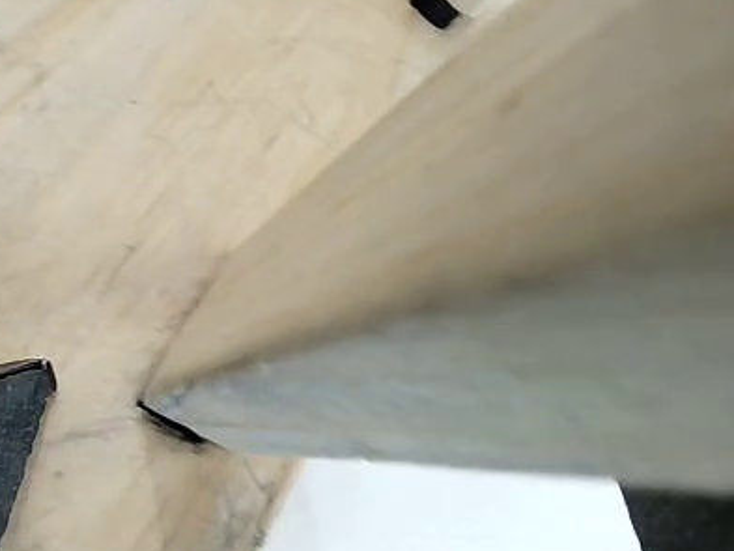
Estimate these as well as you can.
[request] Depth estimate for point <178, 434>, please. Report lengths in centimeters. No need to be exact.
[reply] Around 11 centimeters.
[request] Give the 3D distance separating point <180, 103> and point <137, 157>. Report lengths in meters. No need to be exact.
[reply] Around 0.02 meters.
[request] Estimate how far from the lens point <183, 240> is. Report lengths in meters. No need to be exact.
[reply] Around 0.13 meters.
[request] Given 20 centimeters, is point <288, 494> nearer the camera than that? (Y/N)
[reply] Y.
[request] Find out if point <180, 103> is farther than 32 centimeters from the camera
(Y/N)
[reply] N.
